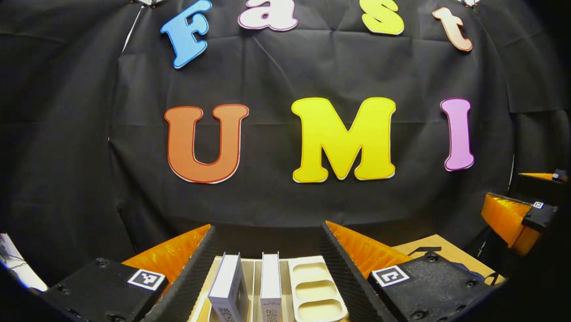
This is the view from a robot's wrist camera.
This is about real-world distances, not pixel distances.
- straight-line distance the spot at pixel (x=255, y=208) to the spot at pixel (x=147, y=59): 74 cm.
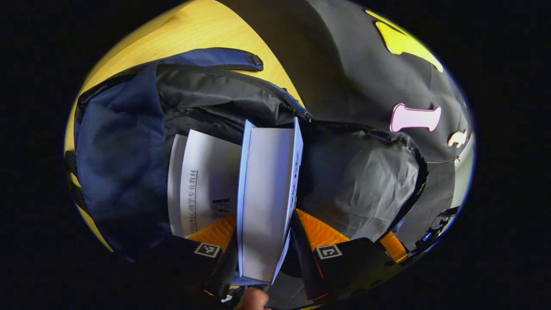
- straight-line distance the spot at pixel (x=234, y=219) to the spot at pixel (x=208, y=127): 11 cm.
